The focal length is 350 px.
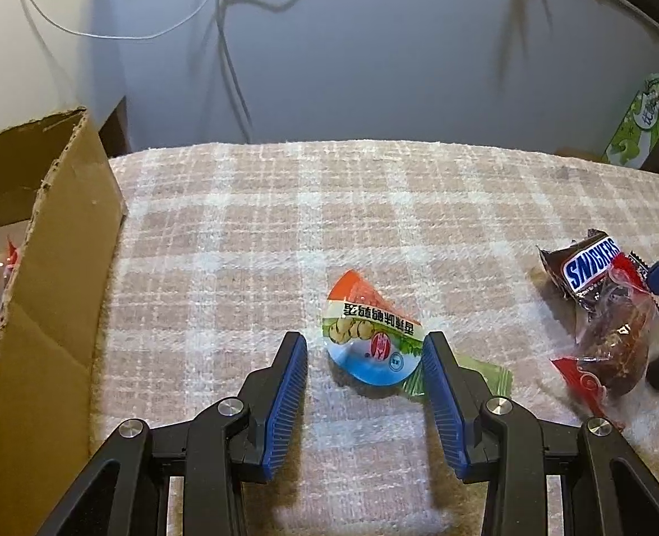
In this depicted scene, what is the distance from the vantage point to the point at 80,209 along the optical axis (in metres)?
0.112

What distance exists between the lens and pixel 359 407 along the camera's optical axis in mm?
119

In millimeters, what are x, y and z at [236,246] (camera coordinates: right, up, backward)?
(-44, 10, -157)

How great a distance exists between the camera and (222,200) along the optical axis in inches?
6.78

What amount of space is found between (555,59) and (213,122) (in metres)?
0.695

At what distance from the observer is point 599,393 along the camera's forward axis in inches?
3.93

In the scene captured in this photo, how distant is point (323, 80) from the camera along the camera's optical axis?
1.772 ft

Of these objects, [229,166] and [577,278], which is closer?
[577,278]

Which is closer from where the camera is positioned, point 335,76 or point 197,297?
point 197,297

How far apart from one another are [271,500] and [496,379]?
3.80 inches

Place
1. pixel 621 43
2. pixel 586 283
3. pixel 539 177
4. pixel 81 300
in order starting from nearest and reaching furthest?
pixel 81 300, pixel 586 283, pixel 539 177, pixel 621 43

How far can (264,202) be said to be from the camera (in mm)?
175

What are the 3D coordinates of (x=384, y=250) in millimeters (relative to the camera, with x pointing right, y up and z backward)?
(26, 8, -161)

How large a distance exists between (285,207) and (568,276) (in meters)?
0.147

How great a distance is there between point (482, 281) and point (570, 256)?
1.95 inches

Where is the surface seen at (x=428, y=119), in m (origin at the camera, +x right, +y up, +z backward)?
(0.193, 0.293, -0.619)

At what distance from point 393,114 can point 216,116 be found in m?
0.336

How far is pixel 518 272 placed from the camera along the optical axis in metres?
0.158

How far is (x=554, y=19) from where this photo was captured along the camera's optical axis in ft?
1.379

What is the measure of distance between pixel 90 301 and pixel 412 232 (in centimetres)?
15.4

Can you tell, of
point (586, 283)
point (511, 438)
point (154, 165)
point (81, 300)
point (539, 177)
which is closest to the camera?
point (511, 438)

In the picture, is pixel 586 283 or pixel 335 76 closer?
pixel 586 283

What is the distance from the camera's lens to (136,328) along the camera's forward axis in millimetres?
130
